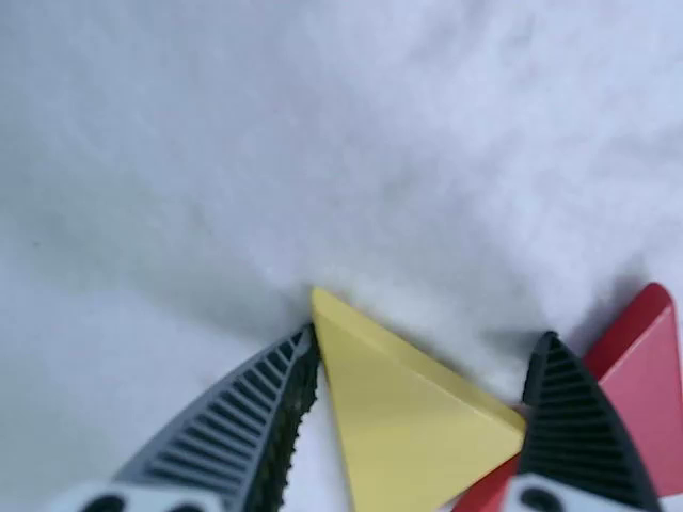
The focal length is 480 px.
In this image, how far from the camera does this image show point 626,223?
0.323 ft

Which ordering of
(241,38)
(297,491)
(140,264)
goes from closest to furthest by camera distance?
(241,38) → (140,264) → (297,491)

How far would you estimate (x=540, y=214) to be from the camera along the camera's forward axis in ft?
0.321

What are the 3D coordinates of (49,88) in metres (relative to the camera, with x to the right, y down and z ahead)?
(-0.053, -0.031, 0.087)

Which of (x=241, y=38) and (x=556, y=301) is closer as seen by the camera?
(x=241, y=38)

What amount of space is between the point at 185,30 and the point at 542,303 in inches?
3.57

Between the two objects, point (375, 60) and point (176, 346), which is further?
point (176, 346)

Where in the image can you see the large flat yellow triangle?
[411, 426]

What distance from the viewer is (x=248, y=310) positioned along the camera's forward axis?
0.111 metres

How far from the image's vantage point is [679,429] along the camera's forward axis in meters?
0.115

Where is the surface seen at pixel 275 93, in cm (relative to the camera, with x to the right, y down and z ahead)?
(-1.2, -3.0, 8.7)

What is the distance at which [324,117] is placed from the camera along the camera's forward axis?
89 millimetres

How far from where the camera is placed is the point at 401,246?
0.335ft

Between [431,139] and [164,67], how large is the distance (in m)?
0.050

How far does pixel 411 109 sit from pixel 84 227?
7.1 cm

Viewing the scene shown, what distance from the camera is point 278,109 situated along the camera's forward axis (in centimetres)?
8.8

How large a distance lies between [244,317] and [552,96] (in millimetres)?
78

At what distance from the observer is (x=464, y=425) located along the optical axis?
0.117 metres
